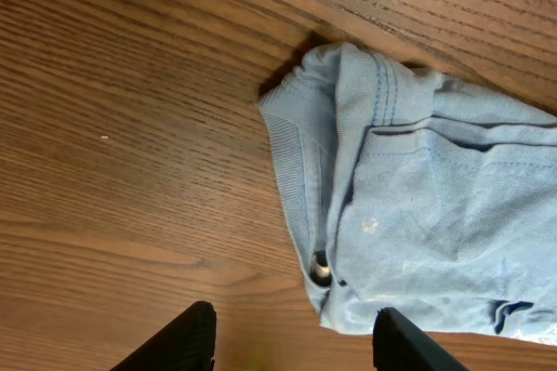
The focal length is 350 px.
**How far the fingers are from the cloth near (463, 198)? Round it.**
The gap is 12 cm.

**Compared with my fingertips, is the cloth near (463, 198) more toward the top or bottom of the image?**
The cloth near (463, 198) is closer to the top edge than the fingertips.

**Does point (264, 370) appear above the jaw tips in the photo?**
No.

